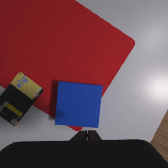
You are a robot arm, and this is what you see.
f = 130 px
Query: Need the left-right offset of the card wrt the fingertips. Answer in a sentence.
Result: Seen from the wrist camera, the card is offset from the fingertips by 13.1 cm to the left.
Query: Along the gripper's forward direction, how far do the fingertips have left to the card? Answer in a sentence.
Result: The remaining forward travel before the fingers are even with the card is 8.1 cm.
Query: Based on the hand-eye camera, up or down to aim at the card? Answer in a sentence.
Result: As shown by the wrist cam, the gripper reaches the card in aim by moving up.
